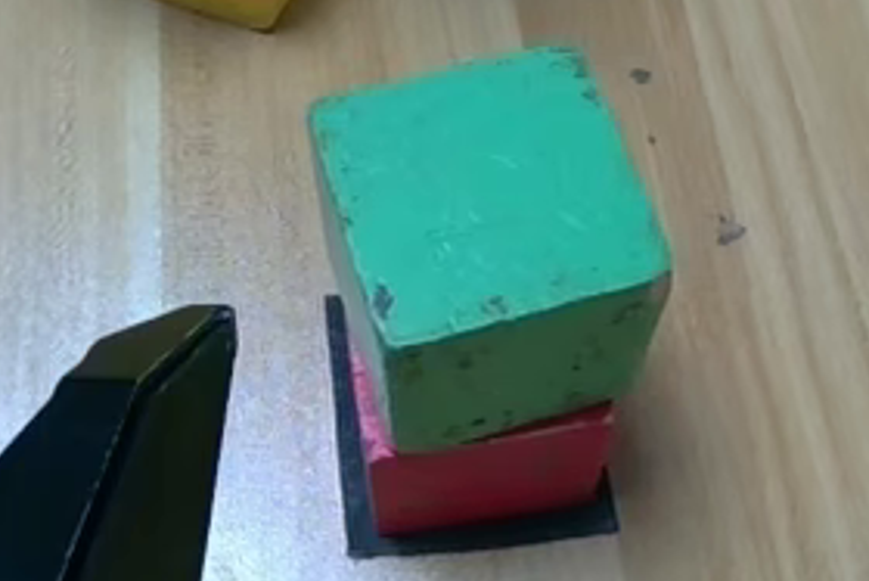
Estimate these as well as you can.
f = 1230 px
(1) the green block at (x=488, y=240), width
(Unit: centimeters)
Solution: approximately 4.5 centimeters
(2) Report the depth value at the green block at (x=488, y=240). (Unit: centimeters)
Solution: approximately 16.9 centimeters
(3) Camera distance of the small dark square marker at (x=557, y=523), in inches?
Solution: approximately 9.0 inches
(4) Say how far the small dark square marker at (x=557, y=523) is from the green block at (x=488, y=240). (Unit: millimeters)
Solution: approximately 79 millimeters
